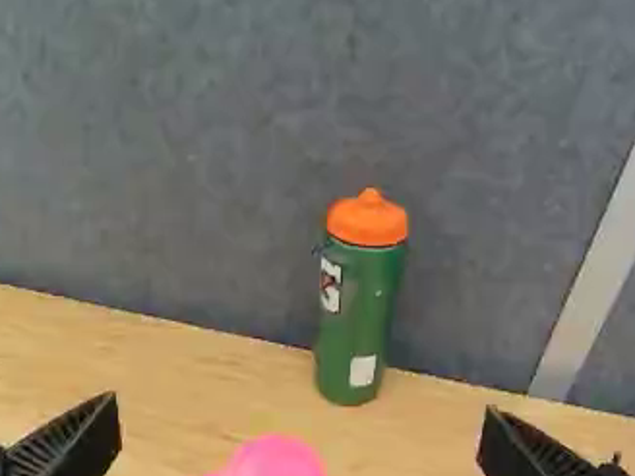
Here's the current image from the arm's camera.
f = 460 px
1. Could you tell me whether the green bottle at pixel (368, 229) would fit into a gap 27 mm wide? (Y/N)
N
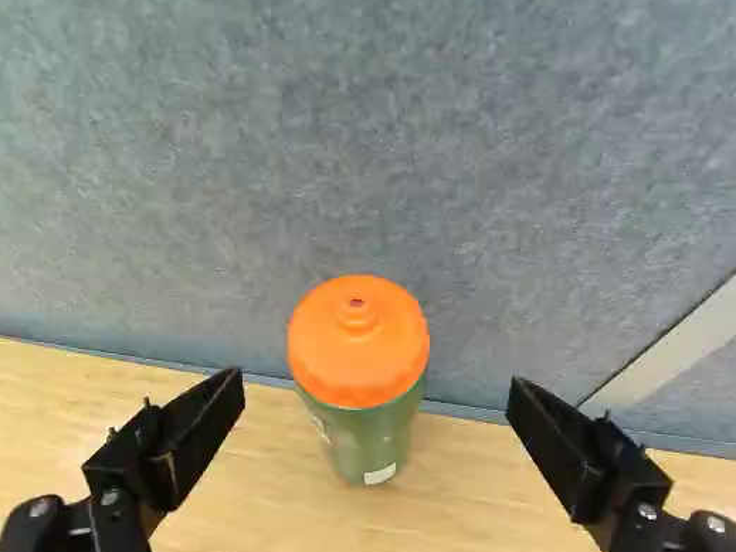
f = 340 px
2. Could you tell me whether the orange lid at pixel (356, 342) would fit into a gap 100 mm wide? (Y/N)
Y
